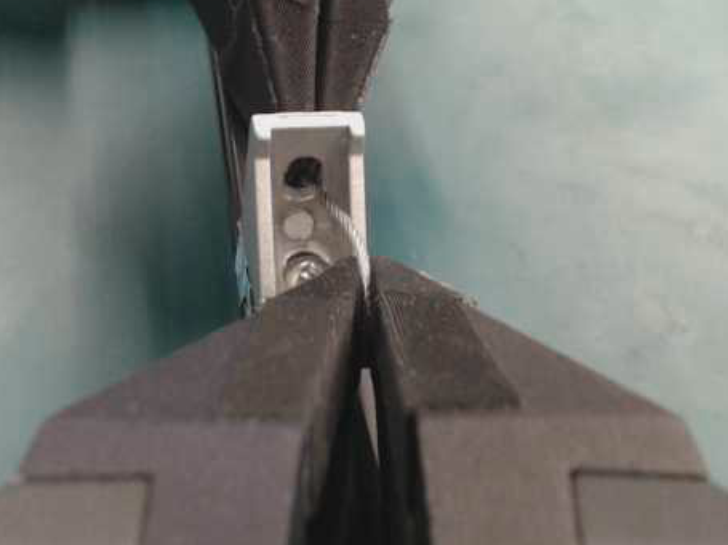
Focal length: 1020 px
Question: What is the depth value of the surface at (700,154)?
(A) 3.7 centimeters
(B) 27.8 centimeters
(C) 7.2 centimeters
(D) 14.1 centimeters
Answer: B

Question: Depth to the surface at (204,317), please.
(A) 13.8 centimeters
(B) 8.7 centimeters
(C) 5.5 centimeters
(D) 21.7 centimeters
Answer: D

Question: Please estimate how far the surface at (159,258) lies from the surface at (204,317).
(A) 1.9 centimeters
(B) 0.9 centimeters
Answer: A

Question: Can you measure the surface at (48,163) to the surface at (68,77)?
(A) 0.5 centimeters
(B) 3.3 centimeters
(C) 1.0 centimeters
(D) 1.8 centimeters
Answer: B

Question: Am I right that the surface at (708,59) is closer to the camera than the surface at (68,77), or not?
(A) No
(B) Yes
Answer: A

